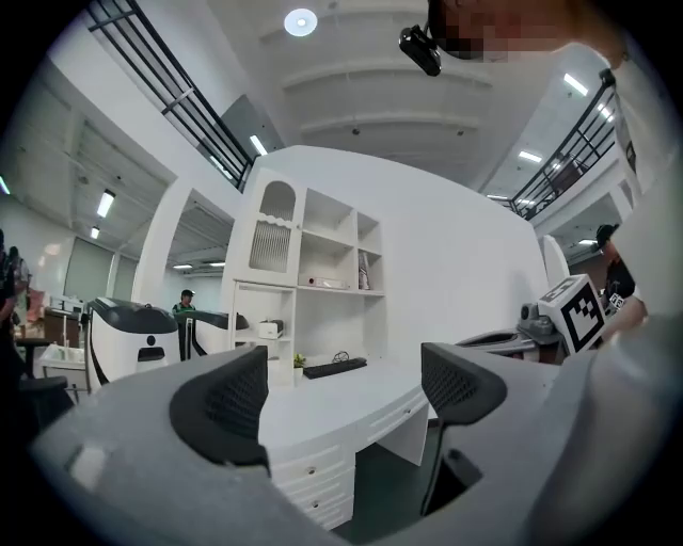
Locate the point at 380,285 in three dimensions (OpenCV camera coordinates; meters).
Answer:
(0.286, 0.115, 1.216)

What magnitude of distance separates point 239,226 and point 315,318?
1564 millimetres

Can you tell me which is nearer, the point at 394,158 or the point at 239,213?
the point at 239,213

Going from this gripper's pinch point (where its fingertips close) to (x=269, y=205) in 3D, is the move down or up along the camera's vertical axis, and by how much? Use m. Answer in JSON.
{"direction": "up", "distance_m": 0.393}

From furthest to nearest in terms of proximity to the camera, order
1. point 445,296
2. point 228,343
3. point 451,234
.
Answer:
point 451,234, point 445,296, point 228,343

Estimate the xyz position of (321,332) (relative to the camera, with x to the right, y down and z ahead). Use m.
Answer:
(-0.191, 0.552, 1.372)

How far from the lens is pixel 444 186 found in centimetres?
150.8

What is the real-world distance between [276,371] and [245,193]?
2.394 metres

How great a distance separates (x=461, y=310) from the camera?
1.034 meters

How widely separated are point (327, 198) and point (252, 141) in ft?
11.786

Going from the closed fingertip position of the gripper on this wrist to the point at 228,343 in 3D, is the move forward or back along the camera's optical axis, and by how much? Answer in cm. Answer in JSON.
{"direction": "forward", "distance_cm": 44.5}

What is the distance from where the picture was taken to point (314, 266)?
1161mm

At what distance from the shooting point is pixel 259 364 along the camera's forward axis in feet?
0.244

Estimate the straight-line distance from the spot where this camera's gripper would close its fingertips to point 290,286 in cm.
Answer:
70.5

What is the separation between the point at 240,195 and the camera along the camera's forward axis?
2.006 m

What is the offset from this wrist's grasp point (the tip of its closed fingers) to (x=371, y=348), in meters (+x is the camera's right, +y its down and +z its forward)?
(0.222, 0.573, 1.097)

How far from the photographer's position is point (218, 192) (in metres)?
1.621

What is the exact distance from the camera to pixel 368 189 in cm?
163.2

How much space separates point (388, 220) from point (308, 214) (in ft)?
2.380

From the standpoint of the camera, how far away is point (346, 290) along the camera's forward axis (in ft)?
3.196

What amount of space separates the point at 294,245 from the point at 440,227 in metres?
1.267

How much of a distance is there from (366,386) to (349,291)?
1.793 ft

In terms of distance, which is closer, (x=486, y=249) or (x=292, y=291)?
(x=292, y=291)

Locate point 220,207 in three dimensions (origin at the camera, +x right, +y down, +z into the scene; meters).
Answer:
(-1.568, -0.806, 1.689)

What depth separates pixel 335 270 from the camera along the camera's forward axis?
48.37 inches

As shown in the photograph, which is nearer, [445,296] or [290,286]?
[290,286]

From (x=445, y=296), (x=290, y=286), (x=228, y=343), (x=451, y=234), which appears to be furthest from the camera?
(x=451, y=234)
